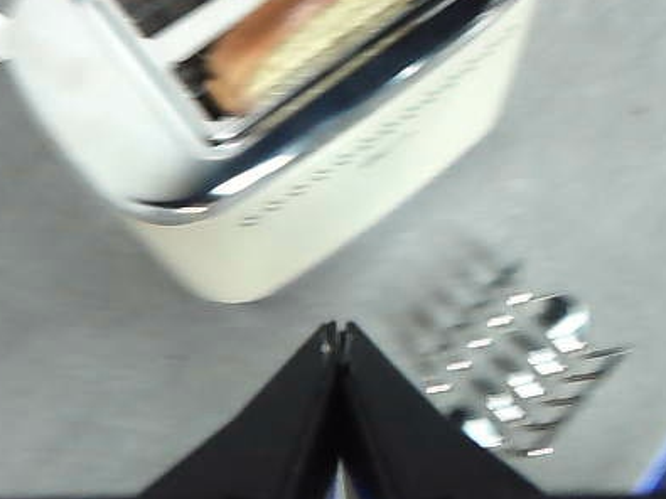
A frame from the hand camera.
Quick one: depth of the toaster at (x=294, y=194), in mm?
Roughly 359 mm from the viewpoint.
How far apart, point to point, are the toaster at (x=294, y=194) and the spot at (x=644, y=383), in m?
Close to 0.258 m.
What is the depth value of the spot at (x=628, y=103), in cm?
Somewhere near 52.4 cm.
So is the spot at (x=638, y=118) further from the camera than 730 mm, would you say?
No.
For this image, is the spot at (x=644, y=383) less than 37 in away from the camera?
Yes.
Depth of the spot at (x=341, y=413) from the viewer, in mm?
Around 114 mm.
